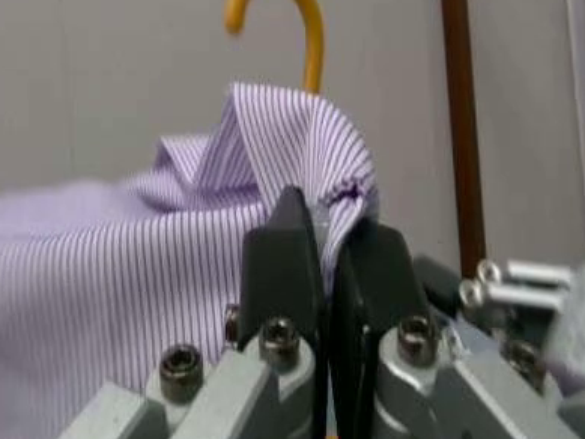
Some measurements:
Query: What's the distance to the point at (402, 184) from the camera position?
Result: 0.965 m
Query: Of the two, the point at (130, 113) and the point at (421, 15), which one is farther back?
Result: the point at (421, 15)
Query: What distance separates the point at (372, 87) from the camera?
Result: 0.944 m
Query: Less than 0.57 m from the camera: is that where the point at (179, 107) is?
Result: nope
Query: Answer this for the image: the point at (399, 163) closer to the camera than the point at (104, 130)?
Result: nope
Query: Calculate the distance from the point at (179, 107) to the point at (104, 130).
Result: 0.122 m
